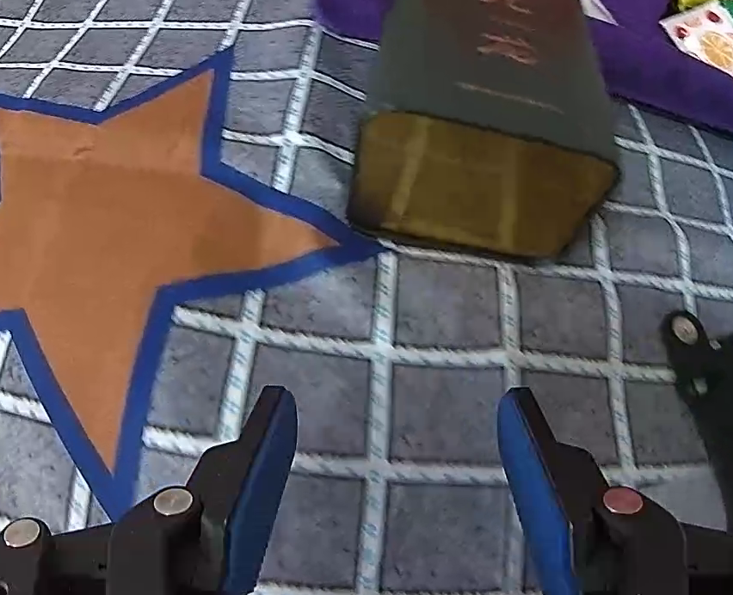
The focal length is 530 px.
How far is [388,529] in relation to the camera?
0.460 ft

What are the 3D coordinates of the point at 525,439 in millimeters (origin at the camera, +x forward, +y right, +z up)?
(97, 30, -28)

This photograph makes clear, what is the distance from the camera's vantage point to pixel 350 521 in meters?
0.140

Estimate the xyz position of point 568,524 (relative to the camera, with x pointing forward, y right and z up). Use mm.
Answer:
(73, 31, -36)

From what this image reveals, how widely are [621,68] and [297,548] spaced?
251 mm

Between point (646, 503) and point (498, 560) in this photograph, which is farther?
point (498, 560)

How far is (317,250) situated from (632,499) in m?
0.131

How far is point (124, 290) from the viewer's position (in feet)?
0.535

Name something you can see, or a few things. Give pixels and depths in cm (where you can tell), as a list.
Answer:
- dark green tin box (483,100): 13.9 cm
- purple towel (647,31)
- orange star mat (105,220): 17.3 cm

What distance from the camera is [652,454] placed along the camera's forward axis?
15.9 cm

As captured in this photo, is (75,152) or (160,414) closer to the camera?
(160,414)

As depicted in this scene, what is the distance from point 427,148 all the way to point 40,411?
0.144 metres

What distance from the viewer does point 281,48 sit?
8.76 inches

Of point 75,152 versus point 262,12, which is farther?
point 262,12

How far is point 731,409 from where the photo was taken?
0.168 metres

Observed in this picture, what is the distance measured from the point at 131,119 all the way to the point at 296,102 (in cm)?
7.0

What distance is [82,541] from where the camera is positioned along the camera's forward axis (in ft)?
0.240

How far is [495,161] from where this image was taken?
145mm
